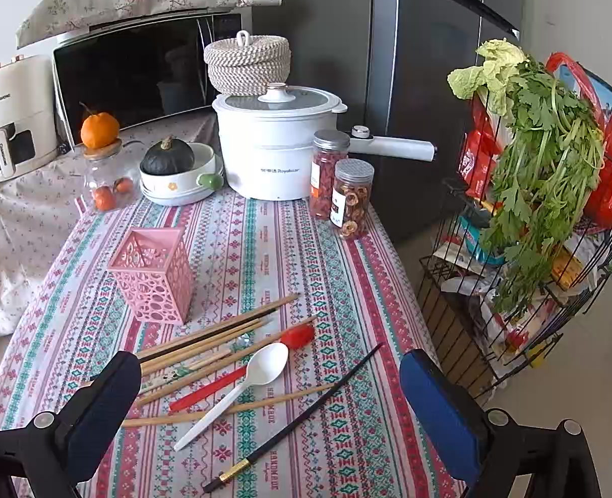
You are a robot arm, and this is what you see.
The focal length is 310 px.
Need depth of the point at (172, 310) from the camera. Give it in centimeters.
33.4 centimeters
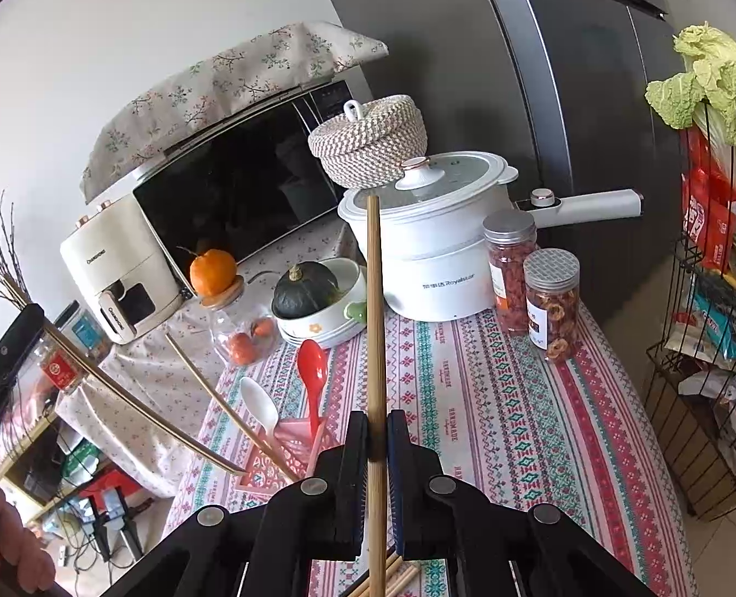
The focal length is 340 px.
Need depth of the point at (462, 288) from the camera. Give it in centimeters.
40.0 centimeters
